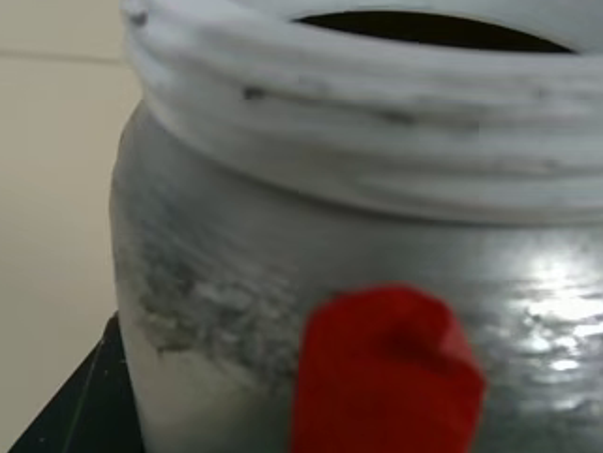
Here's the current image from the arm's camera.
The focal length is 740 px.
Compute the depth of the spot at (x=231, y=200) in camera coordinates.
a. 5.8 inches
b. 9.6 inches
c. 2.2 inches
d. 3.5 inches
c. 2.2 inches
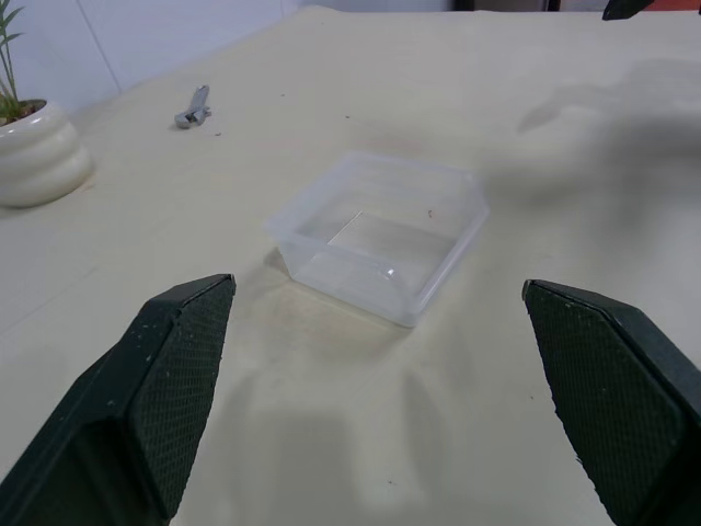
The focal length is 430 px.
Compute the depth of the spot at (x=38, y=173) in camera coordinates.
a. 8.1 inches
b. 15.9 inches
b. 15.9 inches
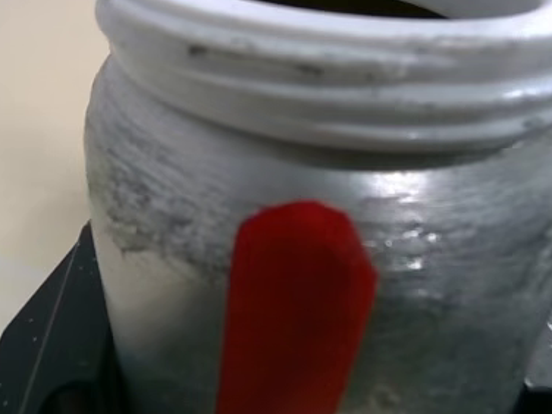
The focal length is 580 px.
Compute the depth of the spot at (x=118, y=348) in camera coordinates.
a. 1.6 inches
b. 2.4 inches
b. 2.4 inches
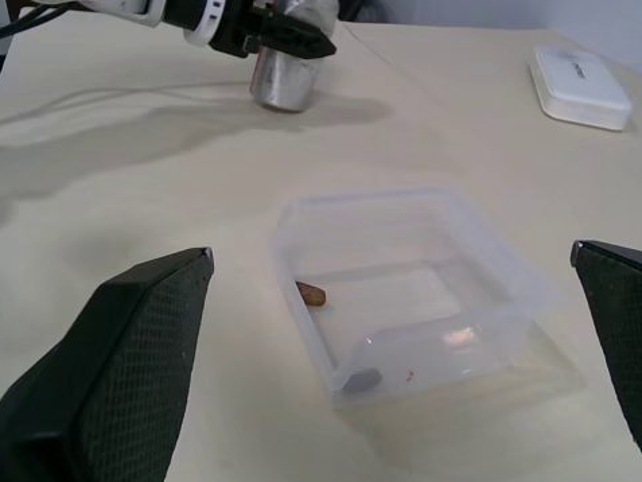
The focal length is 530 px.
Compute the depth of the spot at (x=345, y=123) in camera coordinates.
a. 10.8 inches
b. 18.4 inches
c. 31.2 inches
b. 18.4 inches
